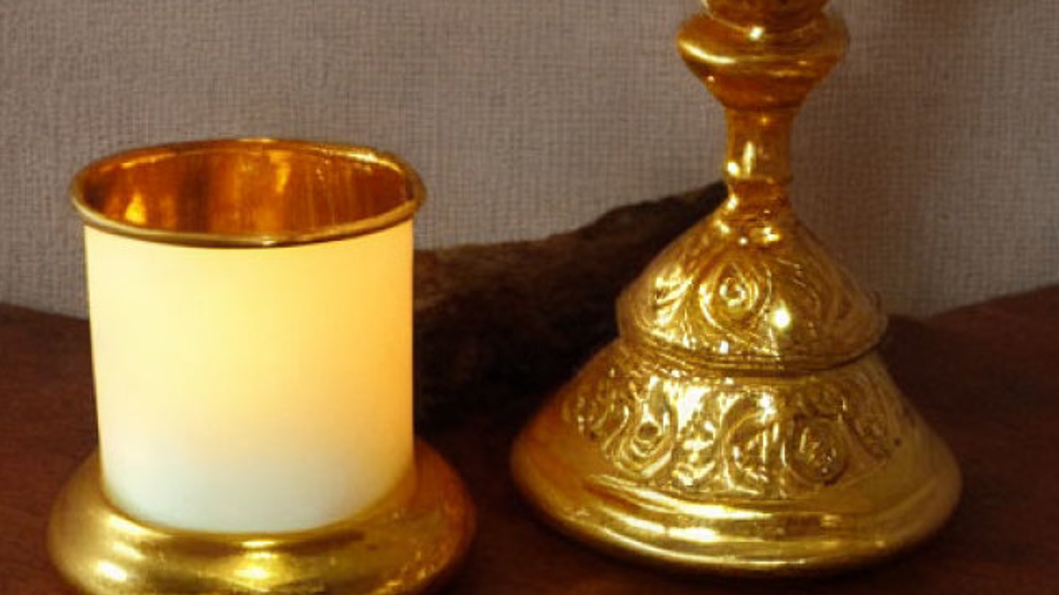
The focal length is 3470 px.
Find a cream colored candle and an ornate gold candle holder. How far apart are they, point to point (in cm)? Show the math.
Cream colored candle: at (251, 333), depth ≈ 76.8 cm
Ornate gold candle holder: at (752, 285), depth ≈ 80.6 cm
Gap across the image ≈ 11.6 cm
Depth gap = 80.6 - 76.8 = 3.8 cm
Total distance = √(gap across the image² + depth gap²) = √(11.6² + 3.8²) = 12.2 cm
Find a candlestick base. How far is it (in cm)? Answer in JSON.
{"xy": [263, 564], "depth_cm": 77.1}
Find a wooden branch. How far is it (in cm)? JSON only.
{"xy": [529, 303], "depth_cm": 88.8}
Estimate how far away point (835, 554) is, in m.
0.79
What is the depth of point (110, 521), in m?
0.79
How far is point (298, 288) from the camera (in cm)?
76.7
